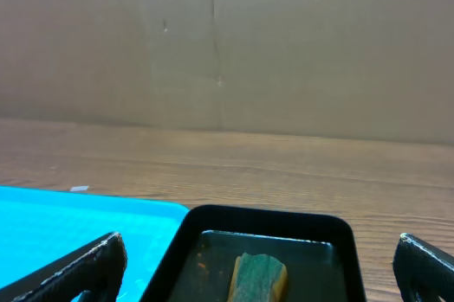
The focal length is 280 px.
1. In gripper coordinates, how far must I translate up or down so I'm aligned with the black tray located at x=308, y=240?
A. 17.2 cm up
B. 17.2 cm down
B
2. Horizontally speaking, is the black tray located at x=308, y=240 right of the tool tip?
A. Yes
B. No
A
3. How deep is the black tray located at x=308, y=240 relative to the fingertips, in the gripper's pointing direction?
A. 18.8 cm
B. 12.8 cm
A
